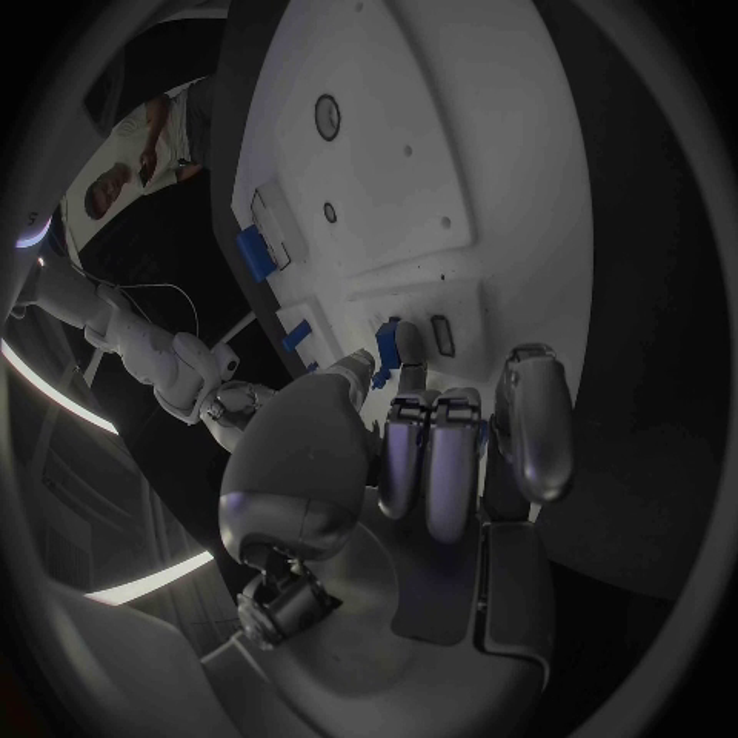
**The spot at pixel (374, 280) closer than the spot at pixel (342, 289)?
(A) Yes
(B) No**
A

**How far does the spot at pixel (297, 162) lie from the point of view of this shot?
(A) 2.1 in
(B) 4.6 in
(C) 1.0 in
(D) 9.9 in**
B

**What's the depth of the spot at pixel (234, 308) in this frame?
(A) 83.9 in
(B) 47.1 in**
B

